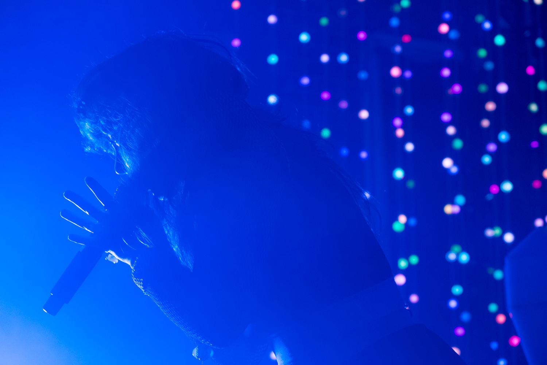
Query: Give me the range from the camera to the microphone @ x=72, y=278. Measure in cm.
Result: 53.8 cm
